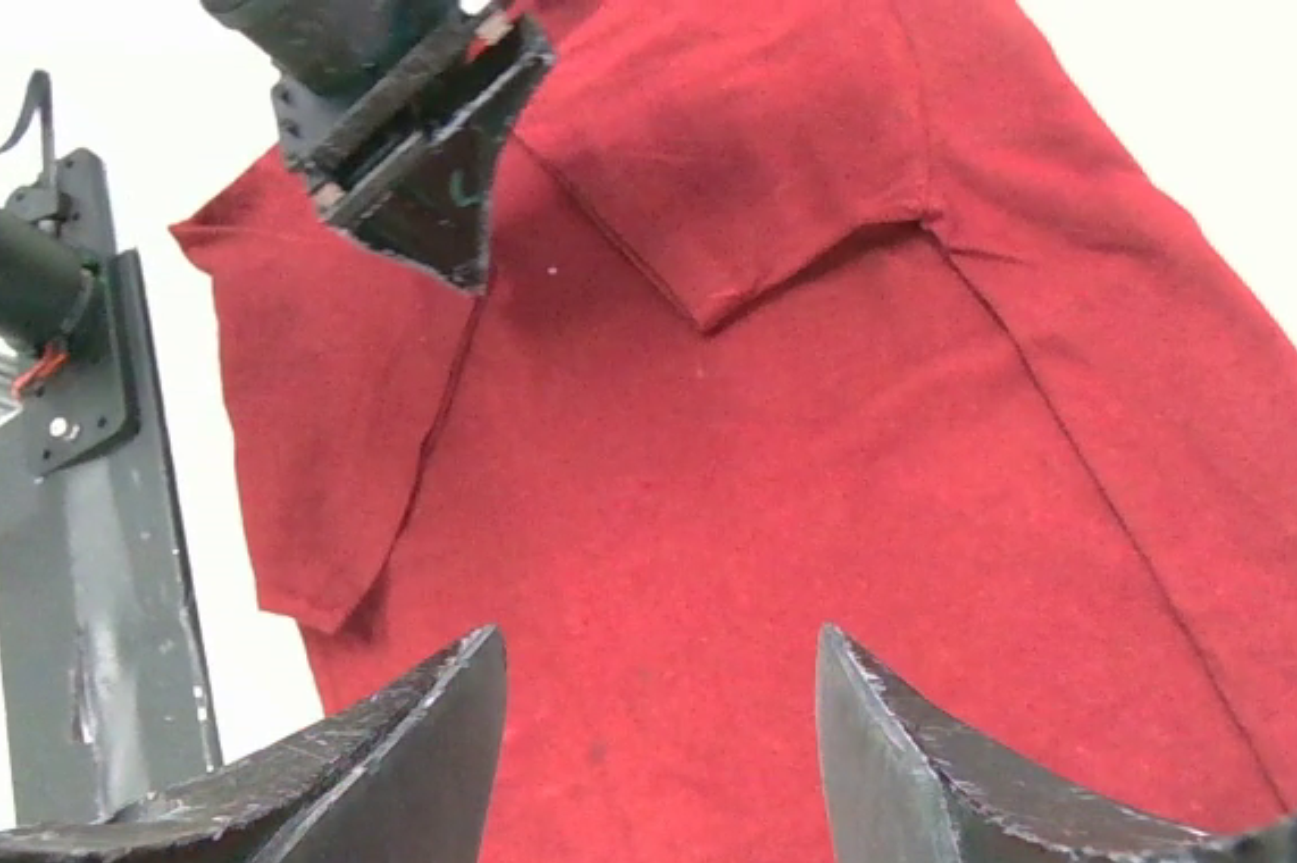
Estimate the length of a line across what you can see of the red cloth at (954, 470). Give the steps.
Physical size ≈ 39.5 cm
Edges: (321, 685), (1296, 355)
Size in the image = √((1296 - 321)² + (685 - 355)²) = 1029 px
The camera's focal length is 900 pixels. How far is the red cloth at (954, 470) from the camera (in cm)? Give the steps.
Depth = focal length × physical size / size in the image = 900 × 39.5 / 1029 = 34.5 cm
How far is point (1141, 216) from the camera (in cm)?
30.8
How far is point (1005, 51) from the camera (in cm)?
34.2
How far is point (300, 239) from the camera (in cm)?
45.2
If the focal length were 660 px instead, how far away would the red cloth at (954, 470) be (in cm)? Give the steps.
Depth = focal length × physical size / size in the image = 660 × 39.5 / 1029 = 25.3 cm
